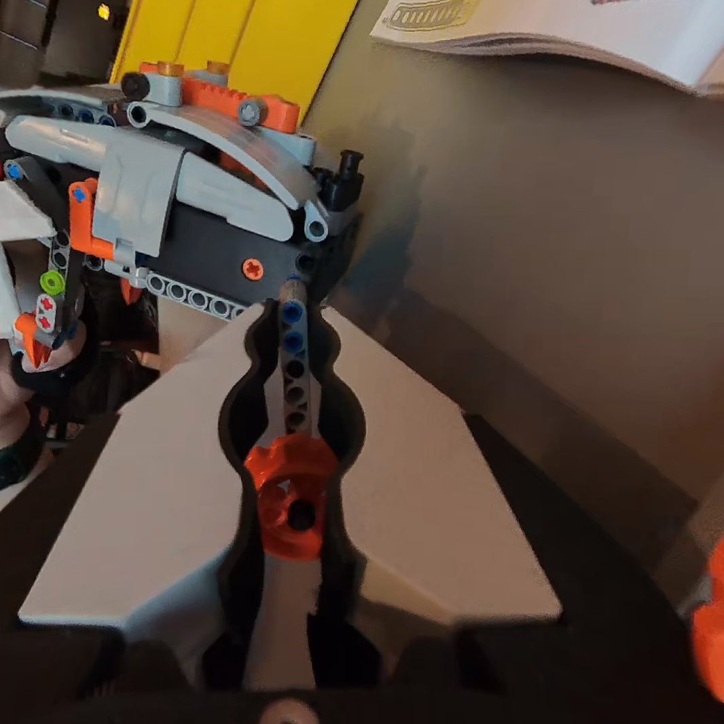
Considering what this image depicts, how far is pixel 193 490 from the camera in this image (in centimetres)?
7.8

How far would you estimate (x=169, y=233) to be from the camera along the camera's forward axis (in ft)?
0.499

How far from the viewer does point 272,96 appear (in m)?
0.154

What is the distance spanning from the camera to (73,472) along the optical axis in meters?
0.079

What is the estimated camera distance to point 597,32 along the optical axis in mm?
117

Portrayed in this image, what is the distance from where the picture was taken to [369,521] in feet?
0.251

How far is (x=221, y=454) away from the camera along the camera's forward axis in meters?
0.085

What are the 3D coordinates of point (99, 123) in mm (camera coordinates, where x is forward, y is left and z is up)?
(152, 79, 71)

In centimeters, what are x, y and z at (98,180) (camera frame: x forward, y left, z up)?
(14.6, 7.5, 5.2)

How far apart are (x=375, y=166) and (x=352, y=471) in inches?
6.59

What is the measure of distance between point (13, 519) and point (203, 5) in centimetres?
26.5

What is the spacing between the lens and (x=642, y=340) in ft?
0.367

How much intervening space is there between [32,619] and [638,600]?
2.83 inches

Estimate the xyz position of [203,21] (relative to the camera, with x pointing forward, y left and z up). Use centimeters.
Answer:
(25.4, 7.8, 16.5)

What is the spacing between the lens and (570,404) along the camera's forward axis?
12.1cm
